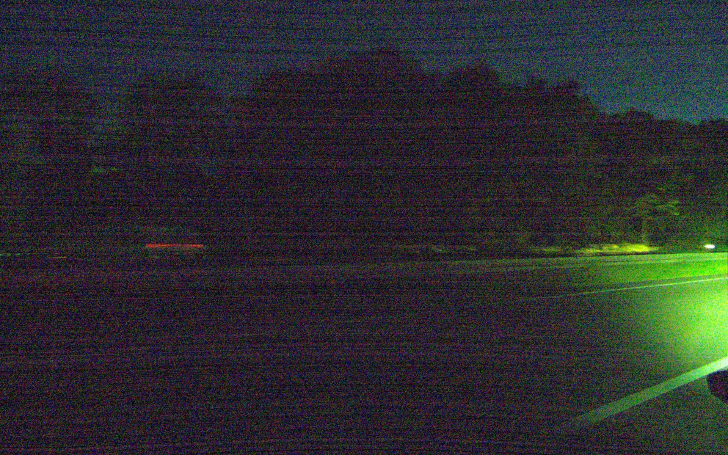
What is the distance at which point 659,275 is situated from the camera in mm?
13039

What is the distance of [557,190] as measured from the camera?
3614 centimetres

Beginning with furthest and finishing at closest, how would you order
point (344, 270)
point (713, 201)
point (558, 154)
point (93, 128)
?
1. point (93, 128)
2. point (713, 201)
3. point (558, 154)
4. point (344, 270)

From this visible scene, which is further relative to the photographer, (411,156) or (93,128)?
(93,128)

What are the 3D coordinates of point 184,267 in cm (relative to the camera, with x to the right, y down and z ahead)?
(-290, 57, 594)

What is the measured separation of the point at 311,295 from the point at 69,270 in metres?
3.57

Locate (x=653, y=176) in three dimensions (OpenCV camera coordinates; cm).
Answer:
(3548, -638, 4617)

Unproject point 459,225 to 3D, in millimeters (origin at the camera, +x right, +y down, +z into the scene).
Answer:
(9364, -417, 37711)

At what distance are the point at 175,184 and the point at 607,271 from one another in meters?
55.4

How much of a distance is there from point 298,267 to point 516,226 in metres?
40.8

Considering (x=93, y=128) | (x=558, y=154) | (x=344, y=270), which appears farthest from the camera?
(x=93, y=128)

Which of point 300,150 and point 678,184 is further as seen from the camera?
point 678,184

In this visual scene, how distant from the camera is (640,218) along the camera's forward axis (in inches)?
1973

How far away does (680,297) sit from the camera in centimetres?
892

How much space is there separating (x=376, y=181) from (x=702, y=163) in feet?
139

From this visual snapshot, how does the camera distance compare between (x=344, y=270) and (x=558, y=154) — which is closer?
(x=344, y=270)

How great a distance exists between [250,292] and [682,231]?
201 ft

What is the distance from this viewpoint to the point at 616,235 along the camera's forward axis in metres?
46.2

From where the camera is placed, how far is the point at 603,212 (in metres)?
40.3

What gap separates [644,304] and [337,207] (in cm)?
2828

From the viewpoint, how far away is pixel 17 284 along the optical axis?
4.74 metres

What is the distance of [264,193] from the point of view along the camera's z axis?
60279 mm

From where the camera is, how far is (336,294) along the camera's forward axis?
7231 mm
